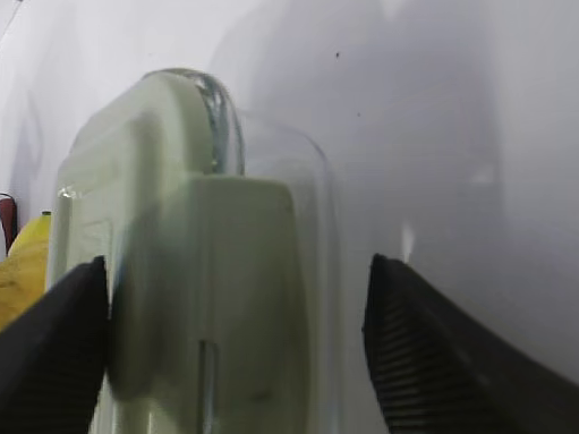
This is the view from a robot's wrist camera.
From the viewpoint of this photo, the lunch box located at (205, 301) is 10.5 centimeters away.
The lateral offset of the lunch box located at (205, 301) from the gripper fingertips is 0.6 centimeters left.
